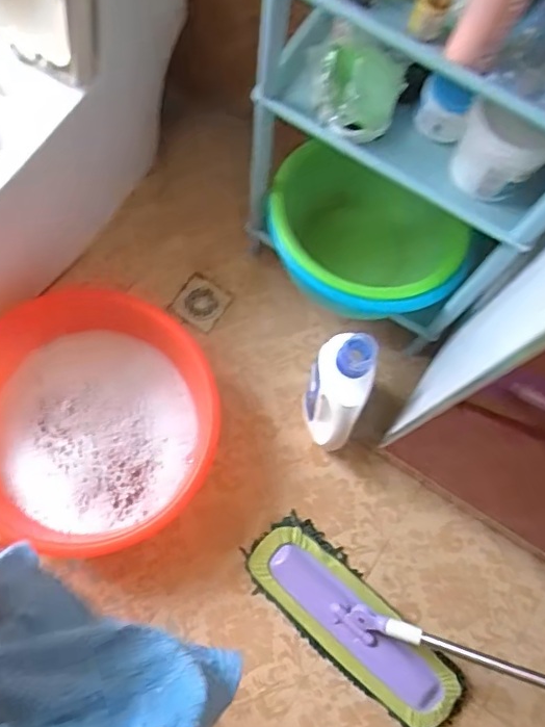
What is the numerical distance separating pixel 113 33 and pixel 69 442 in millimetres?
714

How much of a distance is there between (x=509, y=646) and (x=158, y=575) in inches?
27.18

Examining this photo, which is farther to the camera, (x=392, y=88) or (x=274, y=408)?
(x=274, y=408)

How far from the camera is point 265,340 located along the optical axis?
51.78 inches

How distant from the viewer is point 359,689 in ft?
3.527

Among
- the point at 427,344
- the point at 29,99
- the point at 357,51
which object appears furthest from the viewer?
the point at 427,344

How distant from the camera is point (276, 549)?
1126 millimetres

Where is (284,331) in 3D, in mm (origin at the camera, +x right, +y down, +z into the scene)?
(23, -66, 1321)

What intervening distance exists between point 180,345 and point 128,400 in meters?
0.152

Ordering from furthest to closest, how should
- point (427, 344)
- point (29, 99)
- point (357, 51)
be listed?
point (427, 344) → point (29, 99) → point (357, 51)

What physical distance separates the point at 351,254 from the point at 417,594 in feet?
2.398

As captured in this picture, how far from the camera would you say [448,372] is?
110.2 cm

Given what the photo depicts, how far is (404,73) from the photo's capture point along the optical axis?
935 millimetres

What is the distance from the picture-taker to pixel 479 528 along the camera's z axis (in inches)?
47.16

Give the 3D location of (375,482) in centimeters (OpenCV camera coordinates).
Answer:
(21.1, 24.8, 121.9)

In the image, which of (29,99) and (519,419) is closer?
(29,99)

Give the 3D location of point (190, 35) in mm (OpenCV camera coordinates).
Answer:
(-174, -670, 1289)

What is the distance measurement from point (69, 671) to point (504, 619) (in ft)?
3.139

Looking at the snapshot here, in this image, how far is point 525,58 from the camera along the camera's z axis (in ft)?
2.373

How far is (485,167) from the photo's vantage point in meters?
0.862

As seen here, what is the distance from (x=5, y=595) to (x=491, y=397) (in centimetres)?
108.5

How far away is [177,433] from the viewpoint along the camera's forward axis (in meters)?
1.157
